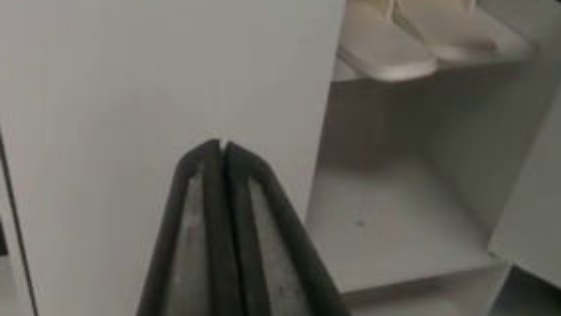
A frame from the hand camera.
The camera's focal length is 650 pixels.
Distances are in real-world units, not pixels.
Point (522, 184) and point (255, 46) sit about 389 mm from each other.
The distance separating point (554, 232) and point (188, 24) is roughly 475 mm.
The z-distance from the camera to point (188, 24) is 475 mm.
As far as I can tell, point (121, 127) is 502 mm from the camera.
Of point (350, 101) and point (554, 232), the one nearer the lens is point (554, 232).
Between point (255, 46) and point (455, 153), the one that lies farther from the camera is point (455, 153).
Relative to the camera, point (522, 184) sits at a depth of 756 mm.
